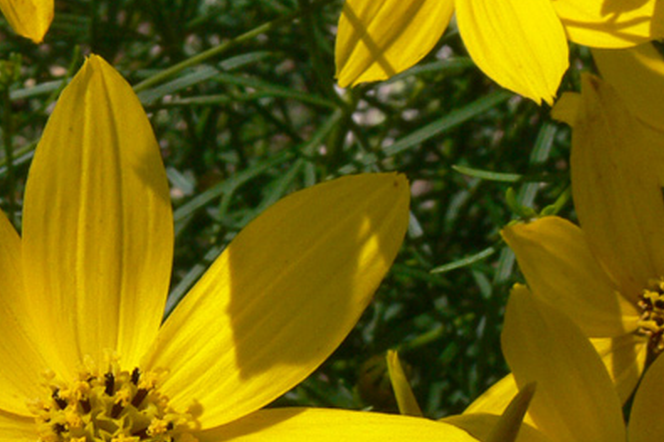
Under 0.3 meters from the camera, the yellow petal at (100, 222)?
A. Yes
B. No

A. Yes

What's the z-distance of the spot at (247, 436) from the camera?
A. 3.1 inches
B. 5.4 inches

B. 5.4 inches

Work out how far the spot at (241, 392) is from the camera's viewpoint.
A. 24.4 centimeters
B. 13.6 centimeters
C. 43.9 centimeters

B. 13.6 centimeters

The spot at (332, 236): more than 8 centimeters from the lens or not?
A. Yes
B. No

A. Yes

